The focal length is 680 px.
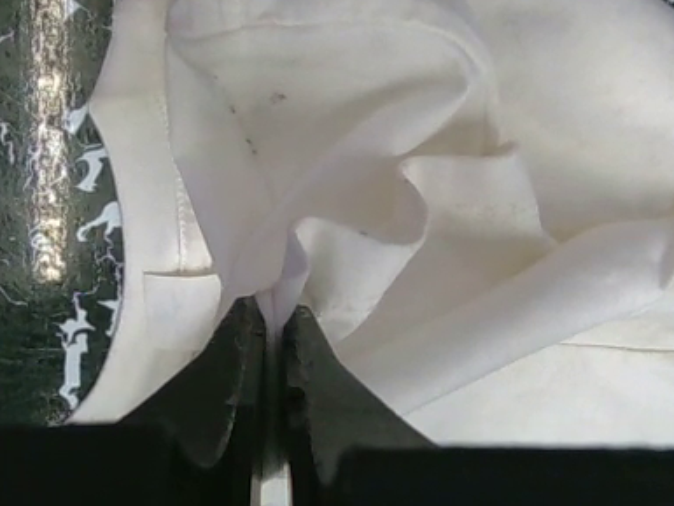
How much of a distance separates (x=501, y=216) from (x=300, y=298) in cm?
11.2

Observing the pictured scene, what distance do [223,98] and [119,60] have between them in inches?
1.31

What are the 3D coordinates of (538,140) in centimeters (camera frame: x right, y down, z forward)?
(6.7, -3.8, 23.3)

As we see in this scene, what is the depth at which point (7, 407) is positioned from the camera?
0.246 meters

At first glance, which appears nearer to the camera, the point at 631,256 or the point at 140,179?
the point at 140,179

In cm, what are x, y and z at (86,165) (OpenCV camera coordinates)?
(-8.0, -2.8, 21.1)

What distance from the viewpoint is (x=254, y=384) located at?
99 mm

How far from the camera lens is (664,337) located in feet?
0.930

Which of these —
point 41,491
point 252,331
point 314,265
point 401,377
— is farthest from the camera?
point 401,377

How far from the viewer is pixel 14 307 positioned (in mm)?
228

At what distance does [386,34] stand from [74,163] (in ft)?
0.341

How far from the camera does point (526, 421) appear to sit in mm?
297

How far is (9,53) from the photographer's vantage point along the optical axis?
191 mm

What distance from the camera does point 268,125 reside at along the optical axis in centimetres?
20.1

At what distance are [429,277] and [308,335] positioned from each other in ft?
0.375

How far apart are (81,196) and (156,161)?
2.8cm

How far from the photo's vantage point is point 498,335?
23.3 centimetres

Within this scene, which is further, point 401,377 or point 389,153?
point 401,377

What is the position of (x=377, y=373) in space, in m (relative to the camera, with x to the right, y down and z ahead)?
(0.013, 0.040, 0.227)

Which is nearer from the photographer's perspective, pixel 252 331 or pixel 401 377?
pixel 252 331

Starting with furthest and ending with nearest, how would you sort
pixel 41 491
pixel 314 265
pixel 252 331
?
pixel 314 265 → pixel 252 331 → pixel 41 491

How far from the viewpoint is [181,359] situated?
0.811ft

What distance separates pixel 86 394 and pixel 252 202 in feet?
0.375
